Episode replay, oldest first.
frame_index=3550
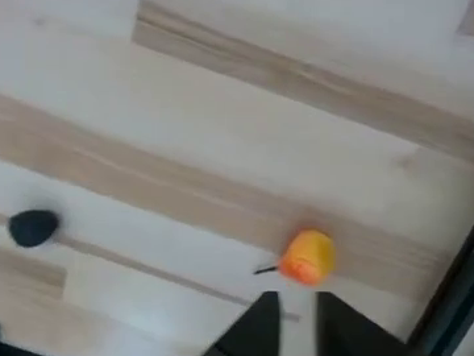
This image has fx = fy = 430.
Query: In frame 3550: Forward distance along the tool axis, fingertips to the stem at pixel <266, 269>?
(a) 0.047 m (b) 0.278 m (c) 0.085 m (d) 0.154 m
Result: (d)
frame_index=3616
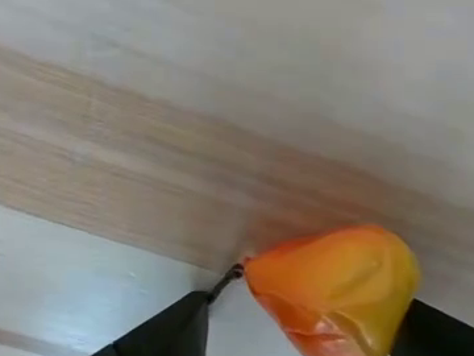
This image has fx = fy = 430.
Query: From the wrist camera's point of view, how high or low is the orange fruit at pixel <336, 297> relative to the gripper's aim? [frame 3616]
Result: up by 0.014 m
